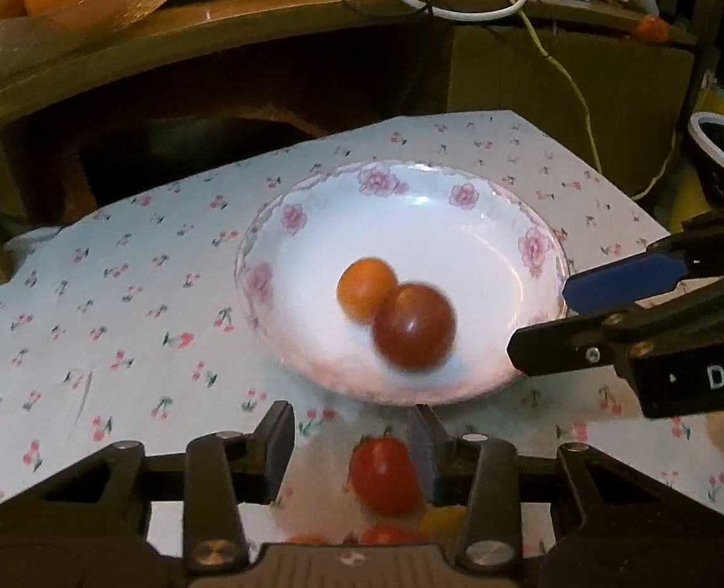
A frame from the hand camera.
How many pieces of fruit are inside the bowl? There are two pieces of fruit inside the bowl.
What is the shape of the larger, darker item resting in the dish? Spherical
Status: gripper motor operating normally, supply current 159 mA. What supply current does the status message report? The status message reports a supply current of 159 mA.
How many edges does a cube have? A cube has twelve edges.
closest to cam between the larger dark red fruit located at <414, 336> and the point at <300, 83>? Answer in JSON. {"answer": "larger dark red fruit located at <414, 336>"}
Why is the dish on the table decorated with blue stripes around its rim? The dish does not have blue stripes; its rim is decorated with pink flowers.
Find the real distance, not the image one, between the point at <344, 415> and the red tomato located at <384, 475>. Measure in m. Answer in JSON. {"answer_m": 0.050}
